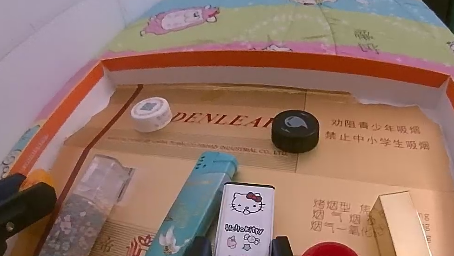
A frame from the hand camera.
For the teal lighter to reach the black cap at (x=293, y=128), which vertical direction in the image does it need to move? -> up
Is the black cap at (x=293, y=128) too big across to fit between gripper fingers set to 1 centimeter? Return a boolean. -> true
To get the black cap at (x=293, y=128) over to the teal lighter, would it have to go right or left in the image? -> left
